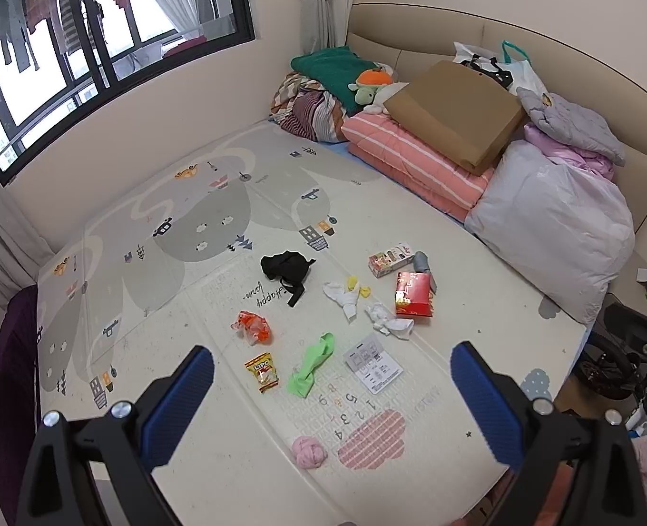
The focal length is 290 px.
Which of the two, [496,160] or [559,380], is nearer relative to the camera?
[559,380]

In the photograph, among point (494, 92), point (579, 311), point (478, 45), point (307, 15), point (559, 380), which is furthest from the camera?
point (307, 15)

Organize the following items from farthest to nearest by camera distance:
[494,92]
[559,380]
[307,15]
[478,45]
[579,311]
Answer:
[307,15] → [478,45] → [494,92] → [579,311] → [559,380]

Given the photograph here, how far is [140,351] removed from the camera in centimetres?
67.2

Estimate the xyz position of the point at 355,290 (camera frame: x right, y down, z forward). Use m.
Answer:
(0.078, 0.066, 0.715)

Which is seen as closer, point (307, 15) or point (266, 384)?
point (266, 384)

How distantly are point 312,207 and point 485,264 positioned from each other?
569mm

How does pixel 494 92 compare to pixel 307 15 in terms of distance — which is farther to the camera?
pixel 307 15

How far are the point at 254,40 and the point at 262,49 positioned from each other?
74 millimetres

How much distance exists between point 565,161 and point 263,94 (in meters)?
1.408

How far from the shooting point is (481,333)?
24.85 inches

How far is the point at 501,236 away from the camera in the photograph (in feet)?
2.305

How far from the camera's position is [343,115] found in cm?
113.1

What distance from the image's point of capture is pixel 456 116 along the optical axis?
72.4 centimetres

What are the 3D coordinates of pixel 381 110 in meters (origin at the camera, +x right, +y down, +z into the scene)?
(0.215, -0.574, 0.979)

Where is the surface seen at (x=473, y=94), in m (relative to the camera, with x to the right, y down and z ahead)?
(0.455, -0.517, 0.703)

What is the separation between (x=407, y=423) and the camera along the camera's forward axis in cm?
53.1

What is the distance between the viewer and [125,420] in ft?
0.211

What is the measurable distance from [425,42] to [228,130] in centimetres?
108.2

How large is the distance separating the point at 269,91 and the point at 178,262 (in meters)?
1.060

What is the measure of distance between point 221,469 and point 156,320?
1.471 ft

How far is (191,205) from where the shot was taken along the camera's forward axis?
3.438ft

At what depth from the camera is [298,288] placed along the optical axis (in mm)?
740
